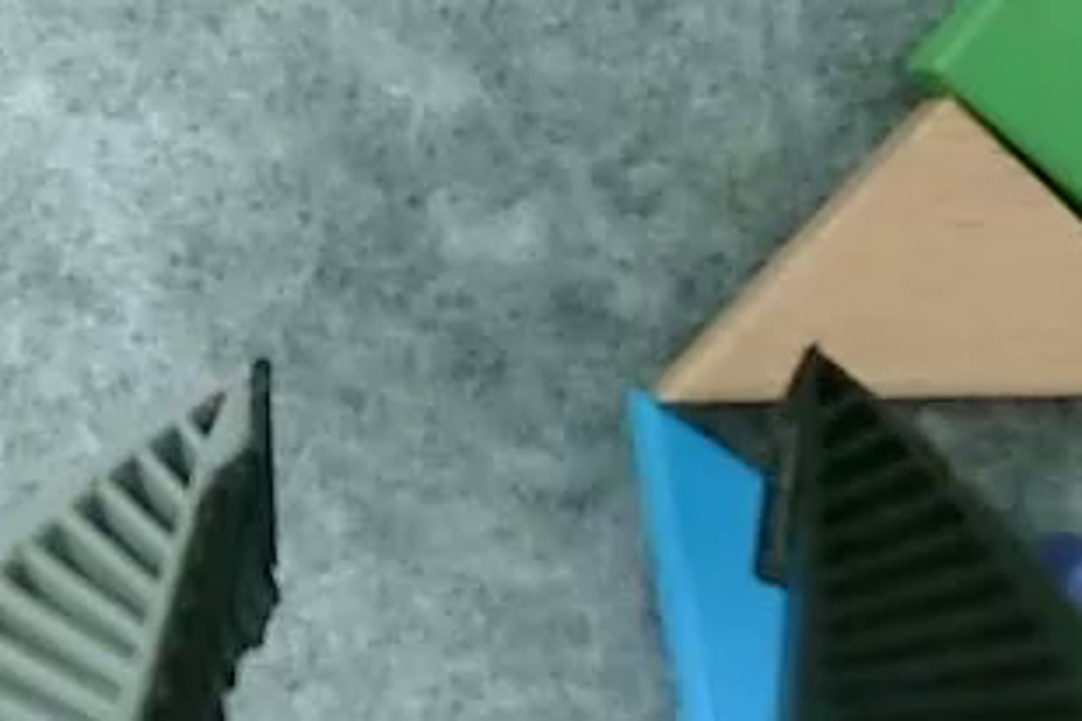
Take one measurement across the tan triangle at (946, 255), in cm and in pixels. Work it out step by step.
Real size ≈ 2.4 cm
Edges: (943, 99), (949, 397)
Apparent size = √((949 - 943)² + (397 - 99)²) = 298 px
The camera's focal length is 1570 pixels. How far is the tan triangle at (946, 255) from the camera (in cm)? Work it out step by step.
Depth = focal length × real size / apparent size = 1570 × 2.4 / 298 = 12.6 cm
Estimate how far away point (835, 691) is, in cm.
9.1
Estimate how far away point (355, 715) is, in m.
0.140
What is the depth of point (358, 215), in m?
0.137
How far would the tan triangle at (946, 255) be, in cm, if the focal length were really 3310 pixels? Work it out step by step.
Depth = focal length × real size / apparent size = 3310 × 2.4 / 298 = 26.7 cm
